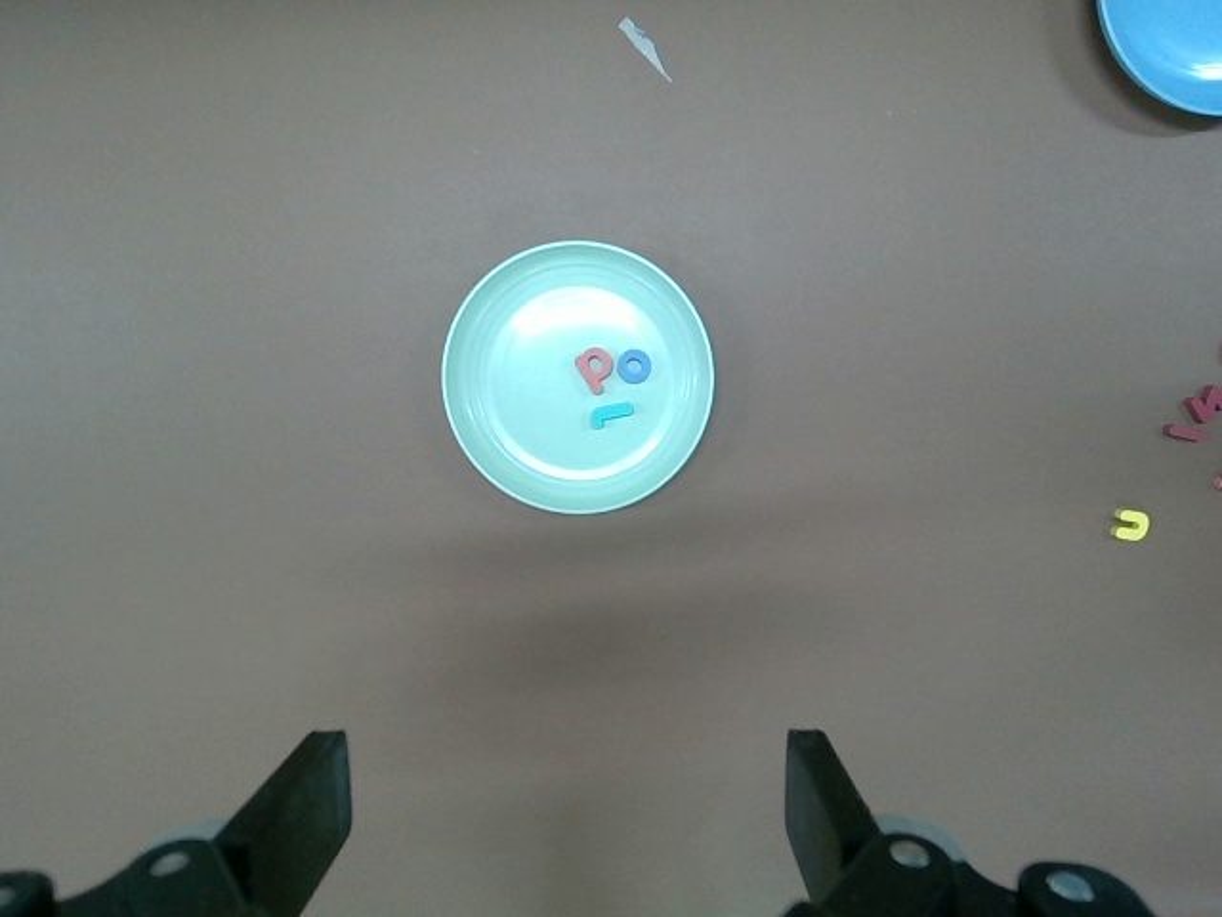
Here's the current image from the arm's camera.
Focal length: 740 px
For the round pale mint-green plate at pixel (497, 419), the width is 7.8 in.
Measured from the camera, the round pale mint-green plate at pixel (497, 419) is 22.0 in away.
